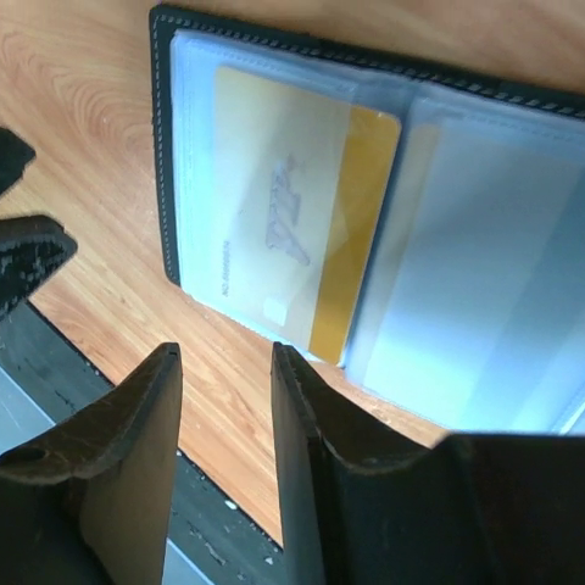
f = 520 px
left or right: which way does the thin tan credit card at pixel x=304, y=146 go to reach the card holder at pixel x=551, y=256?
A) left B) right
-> B) right
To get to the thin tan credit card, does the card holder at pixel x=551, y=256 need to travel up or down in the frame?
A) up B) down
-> A) up
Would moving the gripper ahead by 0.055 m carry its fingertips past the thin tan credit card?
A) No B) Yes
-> B) Yes
